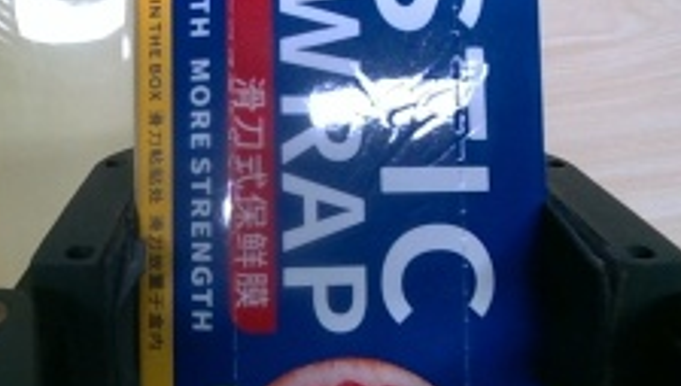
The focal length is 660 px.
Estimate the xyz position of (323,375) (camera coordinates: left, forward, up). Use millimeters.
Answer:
(2, 83, -22)

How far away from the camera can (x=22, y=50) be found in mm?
325

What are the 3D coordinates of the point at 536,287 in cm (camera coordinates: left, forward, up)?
(-2.5, 9.0, -1.2)

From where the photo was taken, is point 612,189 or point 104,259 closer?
point 104,259

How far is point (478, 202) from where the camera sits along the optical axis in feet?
0.290

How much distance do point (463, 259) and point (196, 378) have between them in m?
0.037

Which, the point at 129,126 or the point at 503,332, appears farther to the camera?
the point at 129,126

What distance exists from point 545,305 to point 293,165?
37 millimetres

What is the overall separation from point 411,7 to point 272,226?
0.034 meters

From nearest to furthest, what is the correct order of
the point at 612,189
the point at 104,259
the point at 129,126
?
1. the point at 104,259
2. the point at 129,126
3. the point at 612,189

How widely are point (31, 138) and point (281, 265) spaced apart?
0.296m

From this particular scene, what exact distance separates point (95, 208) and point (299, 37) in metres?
0.034

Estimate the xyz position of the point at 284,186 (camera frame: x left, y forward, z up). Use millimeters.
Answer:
(7, 83, 1)

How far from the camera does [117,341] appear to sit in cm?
7.3

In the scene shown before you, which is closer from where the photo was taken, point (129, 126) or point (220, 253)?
point (220, 253)

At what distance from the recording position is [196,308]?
81mm

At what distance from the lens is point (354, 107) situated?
0.085 metres

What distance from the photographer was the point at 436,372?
0.283 ft

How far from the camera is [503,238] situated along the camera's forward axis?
8.9cm

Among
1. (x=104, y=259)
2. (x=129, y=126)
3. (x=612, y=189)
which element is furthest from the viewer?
(x=612, y=189)

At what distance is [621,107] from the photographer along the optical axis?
44.8 centimetres

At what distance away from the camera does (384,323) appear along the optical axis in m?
0.085
